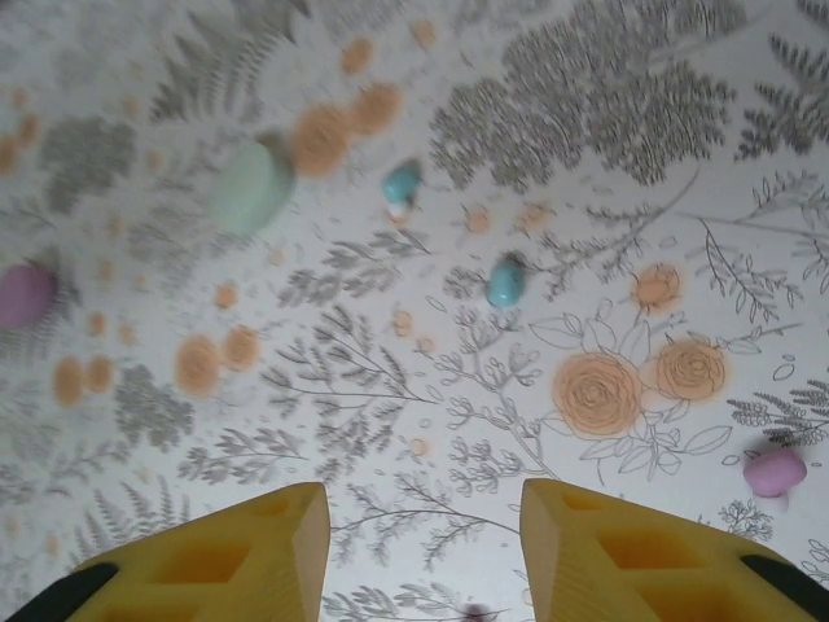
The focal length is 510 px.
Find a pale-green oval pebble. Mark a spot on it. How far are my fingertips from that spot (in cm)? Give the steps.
Where the fingertips would meet: at (424, 503), depth: about 9.3 cm
Pale-green oval pebble: at (253, 184), depth: about 30.2 cm
Ahead = object depth - fingertip depth = 30.2 - 9.3 = 20.9 cm
Right of the fingertips: about -10.0 cm
Down from the fingertips: about -11.1 cm
Total distance = sqrt(ahead^2 + right^2 + down^2) = sqrt(20.9^2 + (-10.0)^2 + (-11.1)^2) = 25.7 cm
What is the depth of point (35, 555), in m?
0.410
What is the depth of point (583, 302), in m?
0.241
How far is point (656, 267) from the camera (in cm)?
22.8
